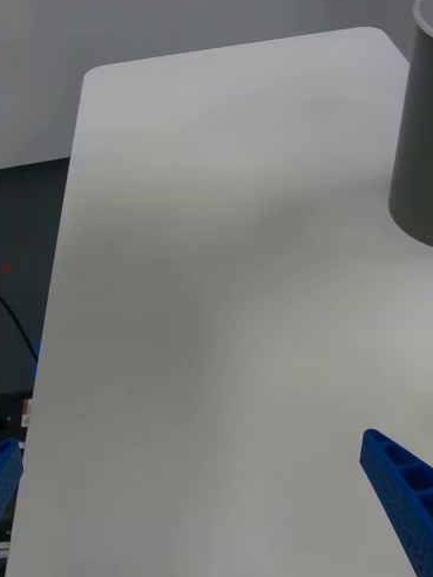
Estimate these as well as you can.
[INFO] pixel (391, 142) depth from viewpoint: 67.2 centimeters
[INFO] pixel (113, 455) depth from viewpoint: 38.3 centimeters
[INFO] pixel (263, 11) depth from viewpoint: 173.2 centimeters
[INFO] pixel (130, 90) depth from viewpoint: 81.3 centimeters
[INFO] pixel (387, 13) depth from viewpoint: 183.5 centimeters
